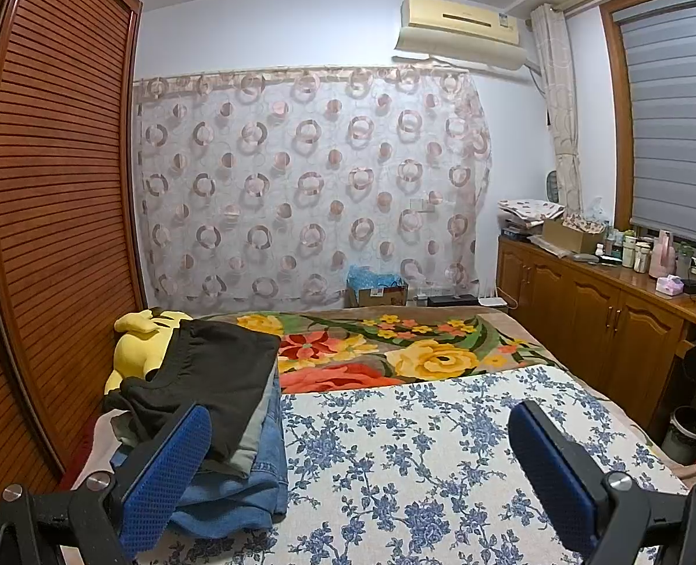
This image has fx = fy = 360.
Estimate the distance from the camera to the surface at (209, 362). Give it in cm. 42 cm
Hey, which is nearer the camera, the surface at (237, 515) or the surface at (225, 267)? The surface at (237, 515)
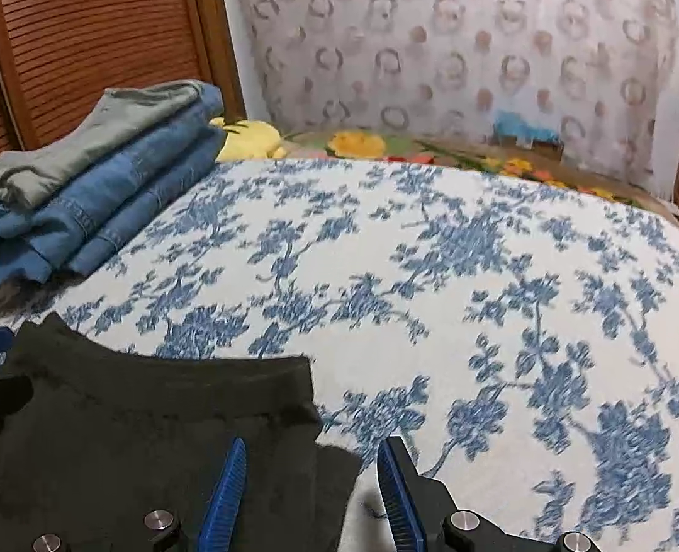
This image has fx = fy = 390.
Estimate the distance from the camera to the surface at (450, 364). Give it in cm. 17 cm
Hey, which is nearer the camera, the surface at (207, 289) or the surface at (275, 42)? The surface at (207, 289)
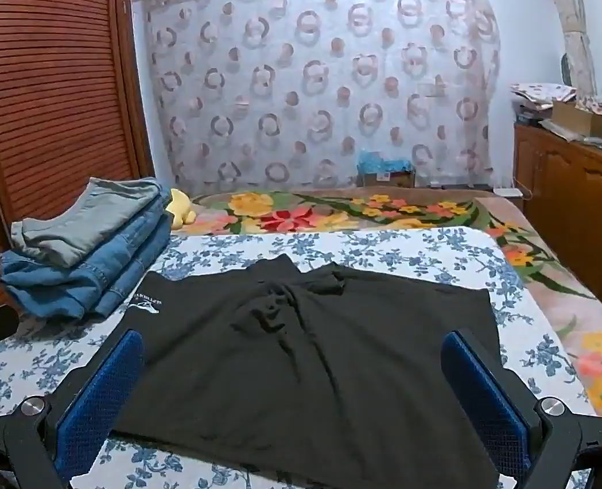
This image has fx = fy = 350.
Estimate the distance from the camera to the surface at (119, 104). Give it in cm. 124 cm
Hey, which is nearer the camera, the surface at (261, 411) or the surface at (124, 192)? The surface at (261, 411)
